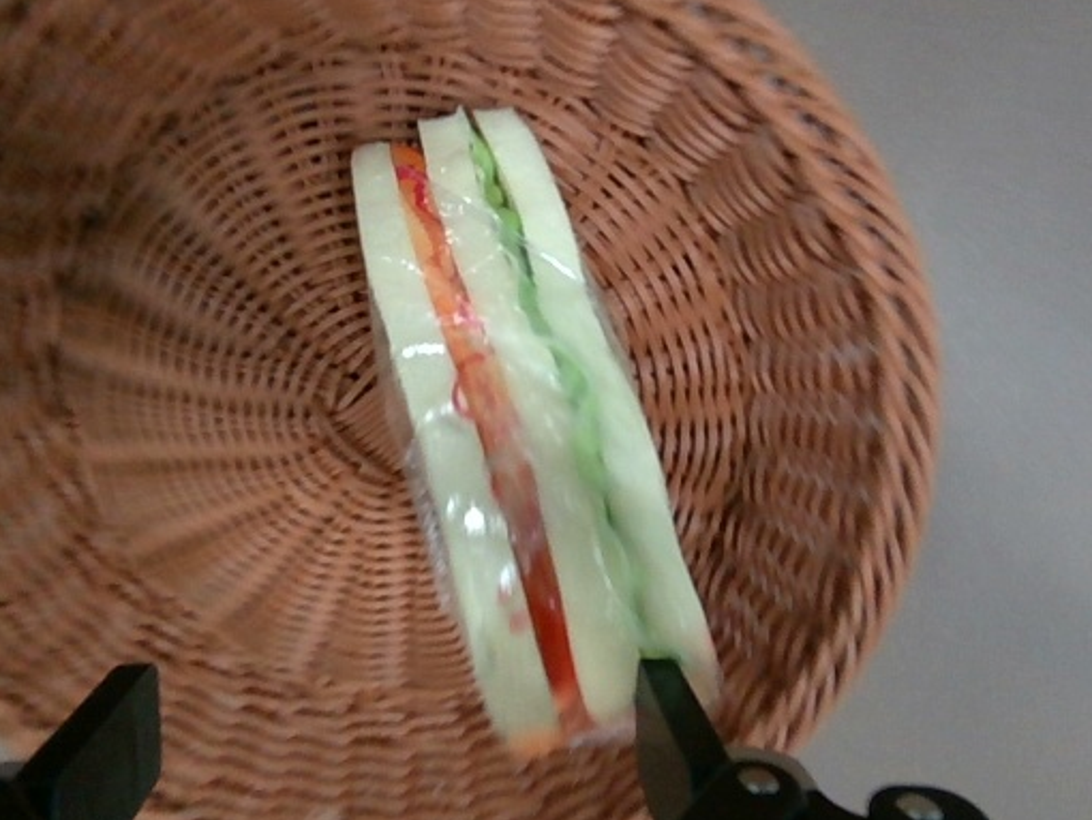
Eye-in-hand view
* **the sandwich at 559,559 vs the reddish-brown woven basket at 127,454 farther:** the reddish-brown woven basket
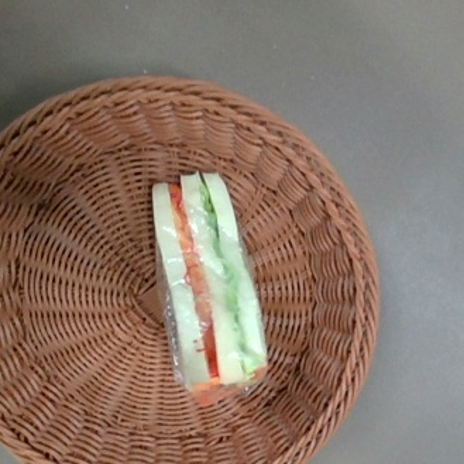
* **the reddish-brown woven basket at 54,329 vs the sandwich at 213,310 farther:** the reddish-brown woven basket
